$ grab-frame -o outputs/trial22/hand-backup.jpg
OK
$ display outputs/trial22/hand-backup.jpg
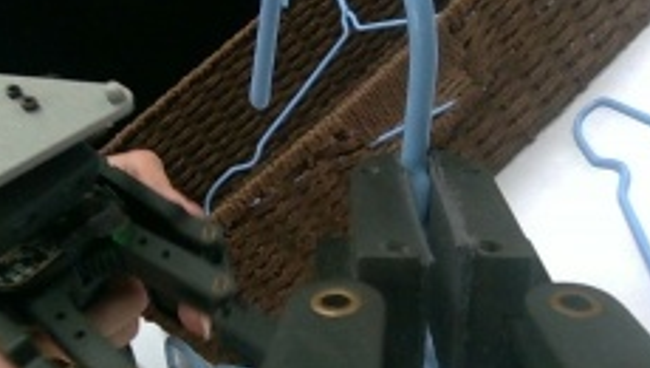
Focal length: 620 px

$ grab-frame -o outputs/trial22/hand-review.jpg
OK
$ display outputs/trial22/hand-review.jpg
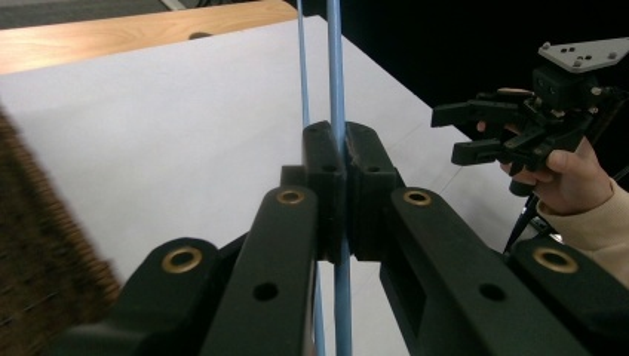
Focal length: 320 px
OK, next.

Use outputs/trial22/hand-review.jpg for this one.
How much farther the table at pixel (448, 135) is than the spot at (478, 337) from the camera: 48.7 cm.
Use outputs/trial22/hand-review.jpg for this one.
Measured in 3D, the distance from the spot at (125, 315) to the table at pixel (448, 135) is 55.2 cm.
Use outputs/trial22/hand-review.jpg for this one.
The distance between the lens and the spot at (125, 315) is 5.1 cm.
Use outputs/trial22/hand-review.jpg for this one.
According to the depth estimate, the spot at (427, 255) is 6.1 cm from the camera.
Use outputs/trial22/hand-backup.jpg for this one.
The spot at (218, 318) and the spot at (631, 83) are 29.6 cm apart.
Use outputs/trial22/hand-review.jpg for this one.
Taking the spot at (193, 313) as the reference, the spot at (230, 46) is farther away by 42.0 cm.
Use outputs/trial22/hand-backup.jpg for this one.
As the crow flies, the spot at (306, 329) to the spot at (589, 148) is 33.2 cm.
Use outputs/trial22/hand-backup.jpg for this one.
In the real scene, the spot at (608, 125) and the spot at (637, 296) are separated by 12.4 cm, point to point.
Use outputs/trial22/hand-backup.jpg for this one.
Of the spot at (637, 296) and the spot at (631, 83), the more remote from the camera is the spot at (631, 83).
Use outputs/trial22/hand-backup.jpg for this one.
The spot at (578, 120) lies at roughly 37.7 cm from the camera.
